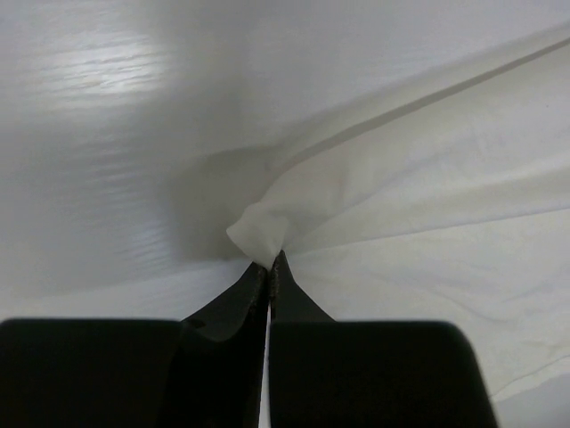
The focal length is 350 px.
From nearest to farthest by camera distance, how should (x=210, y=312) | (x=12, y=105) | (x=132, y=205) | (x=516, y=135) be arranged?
(x=210, y=312) → (x=12, y=105) → (x=132, y=205) → (x=516, y=135)

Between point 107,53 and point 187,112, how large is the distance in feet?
0.10

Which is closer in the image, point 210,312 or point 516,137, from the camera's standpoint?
point 210,312

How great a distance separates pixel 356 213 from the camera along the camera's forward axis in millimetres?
150

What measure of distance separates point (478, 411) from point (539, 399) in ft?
1.04

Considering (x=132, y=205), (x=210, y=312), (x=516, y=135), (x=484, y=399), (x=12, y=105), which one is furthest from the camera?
(x=516, y=135)

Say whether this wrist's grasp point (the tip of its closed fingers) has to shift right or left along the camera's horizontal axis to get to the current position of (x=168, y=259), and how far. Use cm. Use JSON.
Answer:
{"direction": "left", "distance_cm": 4.1}

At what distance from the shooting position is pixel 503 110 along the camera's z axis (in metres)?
0.14

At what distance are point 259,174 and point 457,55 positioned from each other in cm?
8.7

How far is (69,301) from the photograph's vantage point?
0.14 meters

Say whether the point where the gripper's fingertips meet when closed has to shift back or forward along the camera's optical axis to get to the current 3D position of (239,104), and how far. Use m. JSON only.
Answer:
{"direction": "back", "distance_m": 0.027}

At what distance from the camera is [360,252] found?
0.16m

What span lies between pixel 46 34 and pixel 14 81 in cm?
1.8

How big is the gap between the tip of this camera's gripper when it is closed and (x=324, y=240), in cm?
2.5

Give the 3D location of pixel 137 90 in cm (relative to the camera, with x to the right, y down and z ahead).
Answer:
(-4.8, -4.1, 11.3)

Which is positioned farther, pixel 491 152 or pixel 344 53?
pixel 491 152

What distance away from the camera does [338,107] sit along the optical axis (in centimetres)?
13.0

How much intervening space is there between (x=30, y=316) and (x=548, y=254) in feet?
0.83

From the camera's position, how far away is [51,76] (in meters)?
0.11

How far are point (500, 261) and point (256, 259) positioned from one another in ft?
0.43

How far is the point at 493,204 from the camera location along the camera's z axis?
0.538 feet

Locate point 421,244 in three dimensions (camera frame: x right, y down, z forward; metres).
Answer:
(0.065, 0.013, 0.167)

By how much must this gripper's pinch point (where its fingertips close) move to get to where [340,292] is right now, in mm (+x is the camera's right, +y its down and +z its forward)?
(33, 19, 20)

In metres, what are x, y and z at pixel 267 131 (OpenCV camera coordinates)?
(-0.006, -0.031, 0.128)

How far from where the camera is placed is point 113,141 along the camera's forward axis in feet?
0.39

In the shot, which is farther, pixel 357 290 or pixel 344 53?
pixel 357 290

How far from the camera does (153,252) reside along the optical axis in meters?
0.14
